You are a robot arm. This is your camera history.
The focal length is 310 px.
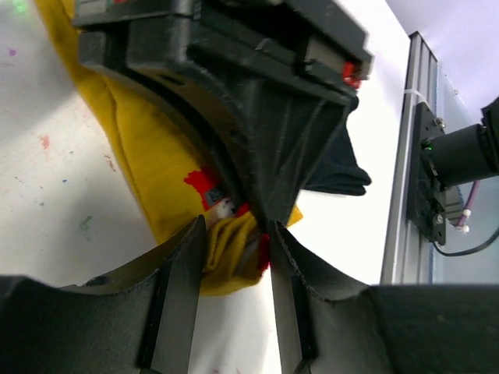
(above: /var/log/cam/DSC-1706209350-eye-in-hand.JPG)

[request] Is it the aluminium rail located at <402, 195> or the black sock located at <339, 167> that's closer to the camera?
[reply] Of the two, the aluminium rail located at <402, 195> and the black sock located at <339, 167>, the one nearest the camera is the black sock.
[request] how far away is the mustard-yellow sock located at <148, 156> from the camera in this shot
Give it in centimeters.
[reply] In camera coordinates, the mustard-yellow sock located at <148, 156> has a depth of 14.8 cm.
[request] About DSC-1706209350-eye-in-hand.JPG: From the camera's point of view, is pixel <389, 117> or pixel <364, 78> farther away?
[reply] Looking at pixel <364, 78> and pixel <389, 117>, the one further back is pixel <389, 117>.
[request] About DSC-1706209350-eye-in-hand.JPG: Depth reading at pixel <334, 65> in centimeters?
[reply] Seen from the camera, pixel <334, 65> lies at a depth of 11.6 cm.
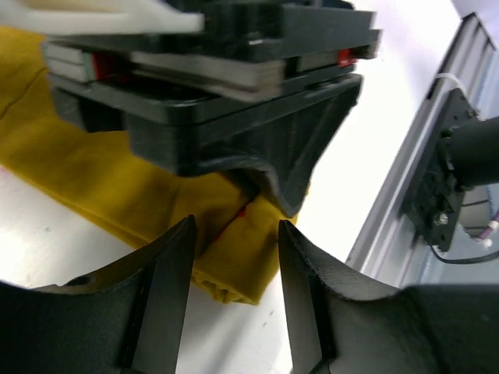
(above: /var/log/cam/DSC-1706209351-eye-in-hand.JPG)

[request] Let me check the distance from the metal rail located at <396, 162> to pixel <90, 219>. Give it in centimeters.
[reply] Pixel <90, 219> lies at a distance from the metal rail located at <396, 162> of about 25.9 cm.
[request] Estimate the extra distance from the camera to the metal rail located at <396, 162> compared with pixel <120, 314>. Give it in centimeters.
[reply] The range offset of the metal rail located at <396, 162> beyond pixel <120, 314> is 22.0 cm.
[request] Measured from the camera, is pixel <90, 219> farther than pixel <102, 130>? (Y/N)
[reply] Y
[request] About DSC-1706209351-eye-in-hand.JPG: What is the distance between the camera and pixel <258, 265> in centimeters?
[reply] Measured from the camera, pixel <258, 265> is 15.0 cm away.
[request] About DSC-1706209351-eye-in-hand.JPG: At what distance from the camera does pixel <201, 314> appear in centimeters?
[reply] Looking through the camera, pixel <201, 314> is about 16.2 cm away.
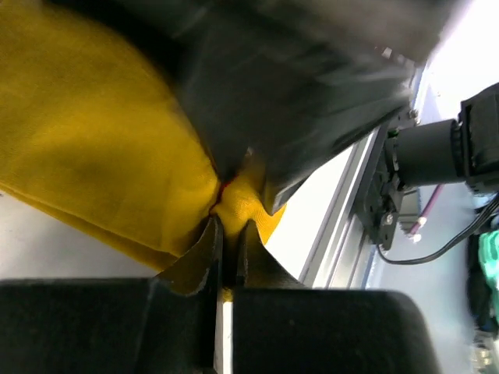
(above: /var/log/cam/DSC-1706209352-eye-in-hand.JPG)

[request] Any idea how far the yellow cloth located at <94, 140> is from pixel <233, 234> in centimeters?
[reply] The distance from the yellow cloth located at <94, 140> to pixel <233, 234> is 6.5 cm.
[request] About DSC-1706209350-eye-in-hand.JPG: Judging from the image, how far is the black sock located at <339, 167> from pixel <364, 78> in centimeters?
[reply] A straight line from the black sock located at <339, 167> to pixel <364, 78> would be 10.4 cm long.
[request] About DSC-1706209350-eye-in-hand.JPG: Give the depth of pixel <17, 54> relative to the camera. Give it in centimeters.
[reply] Pixel <17, 54> sits 13.1 cm from the camera.
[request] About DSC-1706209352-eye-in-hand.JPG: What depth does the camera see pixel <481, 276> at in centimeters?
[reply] As far as I can tell, pixel <481, 276> is 53.8 cm from the camera.
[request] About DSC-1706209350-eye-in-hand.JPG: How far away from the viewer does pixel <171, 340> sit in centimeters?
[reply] Relative to the camera, pixel <171, 340> sits at a depth of 8.7 cm.
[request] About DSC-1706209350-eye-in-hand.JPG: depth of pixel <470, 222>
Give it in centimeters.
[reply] The estimated depth of pixel <470, 222> from the camera is 43.9 cm.
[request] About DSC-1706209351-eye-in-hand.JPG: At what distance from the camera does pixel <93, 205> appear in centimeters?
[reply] Pixel <93, 205> sits 14.0 cm from the camera.
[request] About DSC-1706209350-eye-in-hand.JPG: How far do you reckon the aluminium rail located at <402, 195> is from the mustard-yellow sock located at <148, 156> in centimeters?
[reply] The real-world distance between the aluminium rail located at <402, 195> and the mustard-yellow sock located at <148, 156> is approximately 27.8 cm.
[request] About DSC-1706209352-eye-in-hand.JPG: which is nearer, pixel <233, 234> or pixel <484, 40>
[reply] From the camera's viewpoint, the closer of pixel <233, 234> and pixel <484, 40> is pixel <233, 234>.
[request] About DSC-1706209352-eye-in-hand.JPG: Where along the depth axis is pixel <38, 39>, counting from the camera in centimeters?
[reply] The estimated depth of pixel <38, 39> from the camera is 10.8 cm.
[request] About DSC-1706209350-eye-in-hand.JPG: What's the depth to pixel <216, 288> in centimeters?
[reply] As far as I can tell, pixel <216, 288> is 14.4 cm from the camera.
